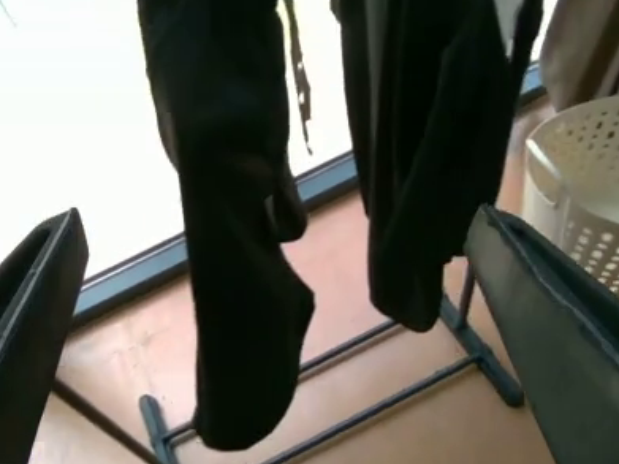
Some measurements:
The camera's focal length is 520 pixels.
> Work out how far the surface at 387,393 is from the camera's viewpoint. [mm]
The surface at 387,393 sits about 1191 mm away.
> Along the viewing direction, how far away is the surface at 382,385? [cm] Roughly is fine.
It's 120 cm away.
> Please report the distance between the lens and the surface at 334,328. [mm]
About 1310 mm.
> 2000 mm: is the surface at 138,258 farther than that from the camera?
No.
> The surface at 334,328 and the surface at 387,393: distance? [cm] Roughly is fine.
Approximately 21 cm.
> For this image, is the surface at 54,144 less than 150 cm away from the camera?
Yes.
